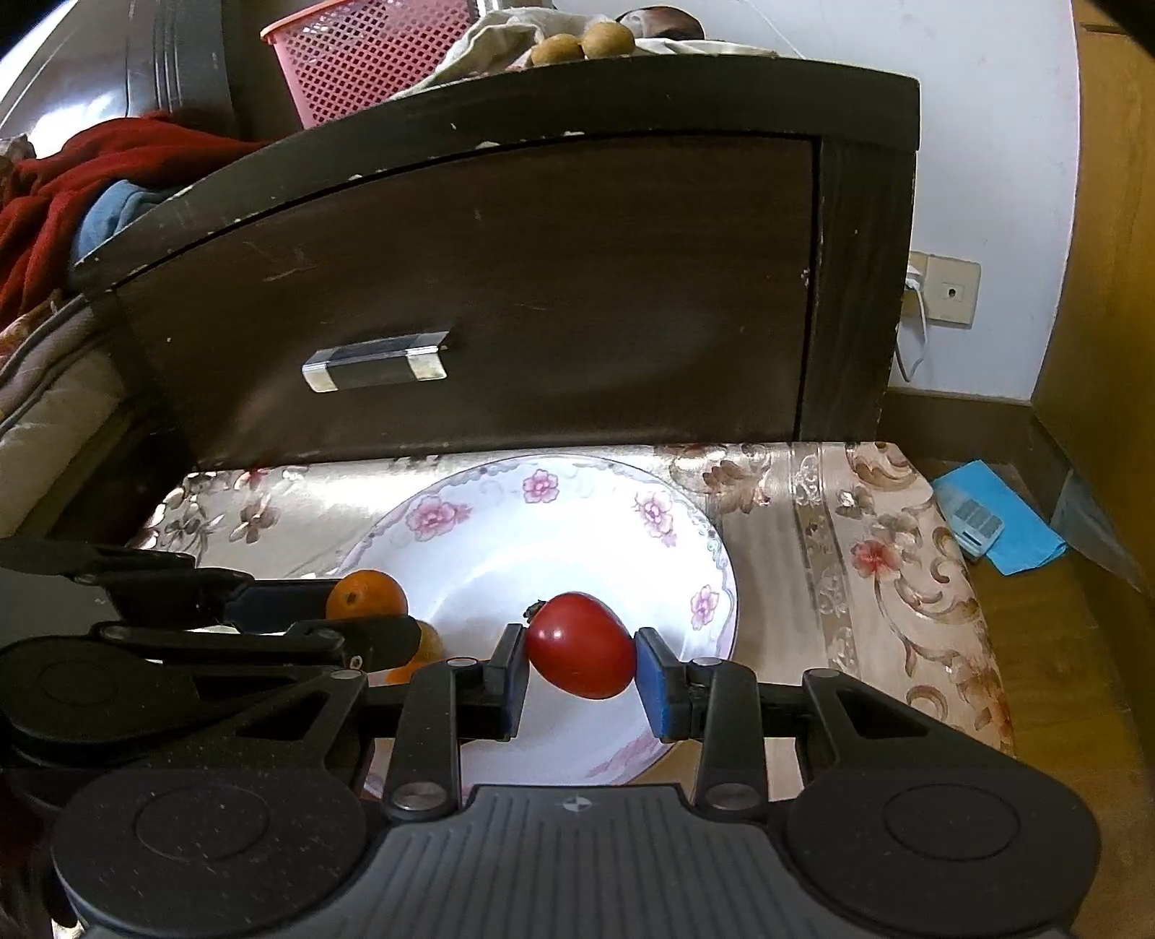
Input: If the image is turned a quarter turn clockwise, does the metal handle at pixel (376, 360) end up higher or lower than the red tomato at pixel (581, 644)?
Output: higher
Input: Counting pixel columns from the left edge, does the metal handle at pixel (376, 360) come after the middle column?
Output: no
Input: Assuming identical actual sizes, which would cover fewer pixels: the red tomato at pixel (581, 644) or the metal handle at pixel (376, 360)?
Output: the metal handle
